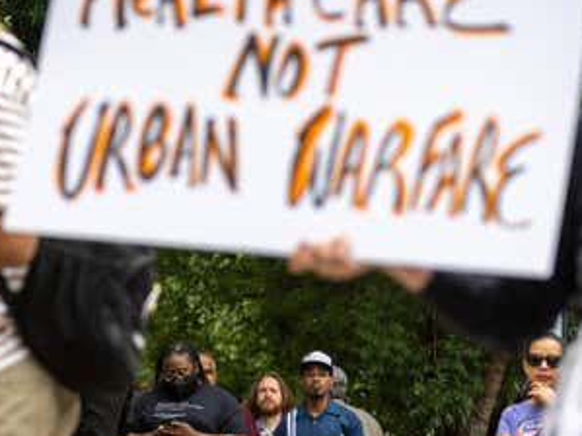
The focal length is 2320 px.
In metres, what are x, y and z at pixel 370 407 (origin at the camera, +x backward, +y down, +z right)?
(-27.89, 2.28, 0.96)

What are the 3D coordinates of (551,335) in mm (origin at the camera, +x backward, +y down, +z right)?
(-12768, 648, 1434)

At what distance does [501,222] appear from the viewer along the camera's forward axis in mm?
4024

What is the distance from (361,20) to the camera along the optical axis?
14.0ft

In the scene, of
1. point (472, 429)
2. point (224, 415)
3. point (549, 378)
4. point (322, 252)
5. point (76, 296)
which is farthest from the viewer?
point (472, 429)

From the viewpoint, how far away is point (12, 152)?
4978 mm

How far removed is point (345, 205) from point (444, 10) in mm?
428

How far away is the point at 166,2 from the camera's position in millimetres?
4432

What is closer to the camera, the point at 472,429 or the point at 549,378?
the point at 549,378

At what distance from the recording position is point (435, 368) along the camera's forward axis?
2579 centimetres

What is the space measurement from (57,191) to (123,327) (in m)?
0.83

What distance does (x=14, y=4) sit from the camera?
2660 centimetres

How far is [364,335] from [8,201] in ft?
68.4

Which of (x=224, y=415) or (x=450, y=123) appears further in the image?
(x=224, y=415)

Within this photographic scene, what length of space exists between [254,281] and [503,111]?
83.8ft

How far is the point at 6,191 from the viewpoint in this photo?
4.95 meters

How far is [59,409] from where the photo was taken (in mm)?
5173

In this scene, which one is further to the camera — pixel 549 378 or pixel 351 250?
pixel 549 378

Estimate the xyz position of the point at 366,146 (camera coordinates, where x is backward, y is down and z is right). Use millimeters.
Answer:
(-4139, -126, 135)

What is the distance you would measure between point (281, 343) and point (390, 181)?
83.0 feet

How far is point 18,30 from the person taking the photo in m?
26.5

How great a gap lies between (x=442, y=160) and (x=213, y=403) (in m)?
10.8

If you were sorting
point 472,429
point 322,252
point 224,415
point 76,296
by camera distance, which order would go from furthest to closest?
point 472,429 → point 224,415 → point 76,296 → point 322,252
